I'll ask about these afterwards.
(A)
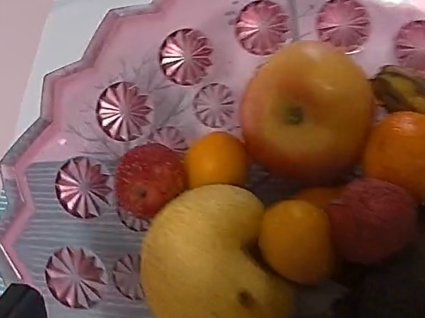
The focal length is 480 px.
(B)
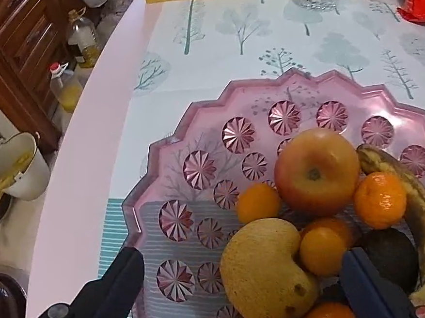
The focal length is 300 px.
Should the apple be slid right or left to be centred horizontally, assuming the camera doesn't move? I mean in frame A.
Left.
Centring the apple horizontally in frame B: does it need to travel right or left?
Left.
